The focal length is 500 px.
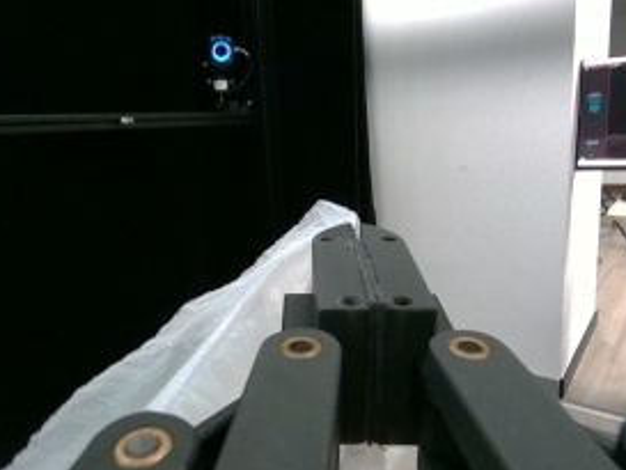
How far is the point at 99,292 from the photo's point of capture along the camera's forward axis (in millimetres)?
1326

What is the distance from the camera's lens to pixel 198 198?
1569 mm

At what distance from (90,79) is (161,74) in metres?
0.22

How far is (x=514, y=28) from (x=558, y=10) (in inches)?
5.26

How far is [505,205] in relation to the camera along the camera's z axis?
1768 mm

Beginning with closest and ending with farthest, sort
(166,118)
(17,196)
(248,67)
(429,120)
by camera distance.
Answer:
(17,196) → (166,118) → (248,67) → (429,120)

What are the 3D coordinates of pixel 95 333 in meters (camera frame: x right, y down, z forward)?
(-0.583, 0.264, 1.328)

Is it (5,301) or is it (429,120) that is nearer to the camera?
(5,301)

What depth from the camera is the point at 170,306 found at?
1521mm

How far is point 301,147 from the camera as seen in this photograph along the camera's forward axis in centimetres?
165.8

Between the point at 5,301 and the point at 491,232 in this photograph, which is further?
the point at 491,232

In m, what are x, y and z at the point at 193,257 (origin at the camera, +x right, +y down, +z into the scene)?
(-0.377, 0.073, 1.579)

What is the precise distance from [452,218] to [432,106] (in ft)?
1.39

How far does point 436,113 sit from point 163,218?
104.5 centimetres

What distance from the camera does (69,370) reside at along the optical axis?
1.28 m

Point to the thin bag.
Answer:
(218, 342)

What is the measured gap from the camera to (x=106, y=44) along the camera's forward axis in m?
1.27

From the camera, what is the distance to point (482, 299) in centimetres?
188.0
